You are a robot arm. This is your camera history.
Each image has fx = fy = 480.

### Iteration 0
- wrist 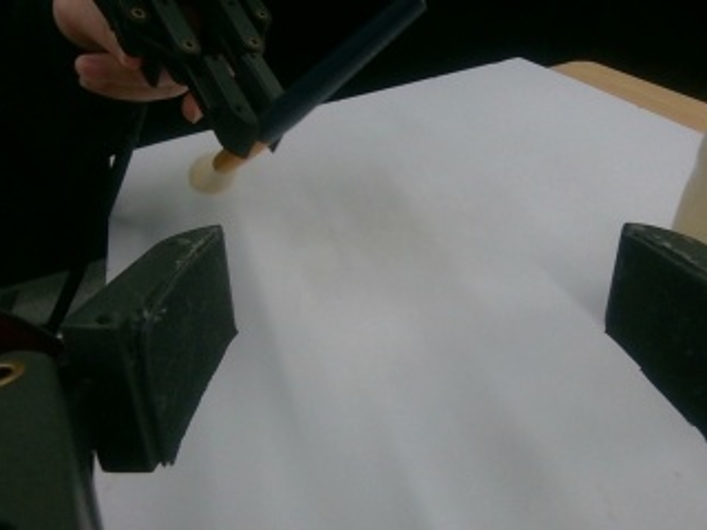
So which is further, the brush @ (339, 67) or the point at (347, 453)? point at (347, 453)
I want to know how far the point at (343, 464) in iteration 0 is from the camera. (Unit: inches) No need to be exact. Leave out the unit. 8
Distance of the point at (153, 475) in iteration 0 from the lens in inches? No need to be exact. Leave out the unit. 9

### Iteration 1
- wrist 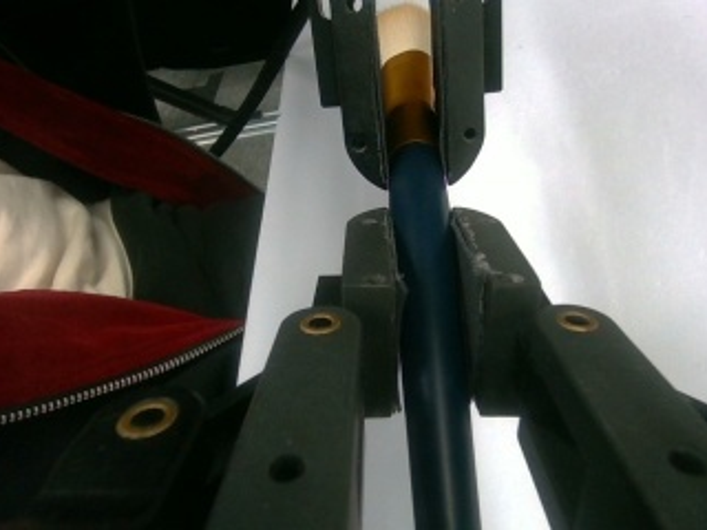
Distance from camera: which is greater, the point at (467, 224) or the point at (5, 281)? point at (5, 281)
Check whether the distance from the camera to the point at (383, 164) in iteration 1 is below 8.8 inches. Yes.
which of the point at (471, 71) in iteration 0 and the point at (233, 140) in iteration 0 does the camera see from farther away point at (471, 71) in iteration 0
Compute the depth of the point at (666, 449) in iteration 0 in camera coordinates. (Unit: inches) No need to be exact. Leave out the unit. 8
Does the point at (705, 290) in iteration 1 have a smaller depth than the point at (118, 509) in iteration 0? Yes.
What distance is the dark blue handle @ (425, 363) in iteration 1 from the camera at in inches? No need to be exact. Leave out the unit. 3
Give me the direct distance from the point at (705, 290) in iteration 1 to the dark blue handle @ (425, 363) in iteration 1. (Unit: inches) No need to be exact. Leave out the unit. 6
